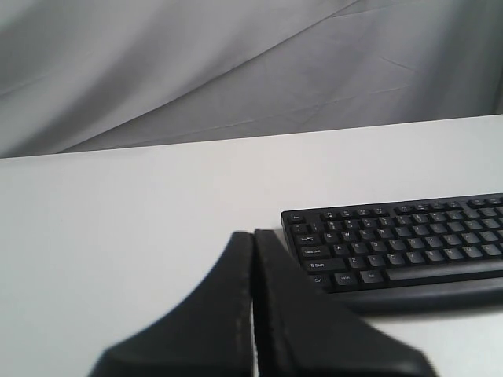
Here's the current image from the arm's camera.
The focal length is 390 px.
**Hey, is the keyboard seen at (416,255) within 40 cm of your fingertips right now?**
Yep.

